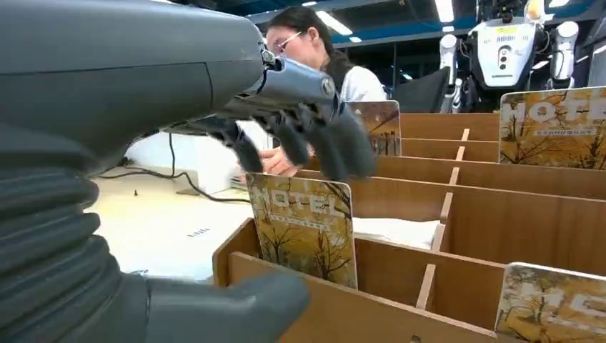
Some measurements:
viewer distance to pixel <512, 274> - 7.4 centimeters
viewer distance to pixel <549, 233> - 13.6 centimeters
viewer distance to pixel <571, 224> - 13.1 centimeters
viewer distance to pixel <432, 292> - 11.5 centimeters
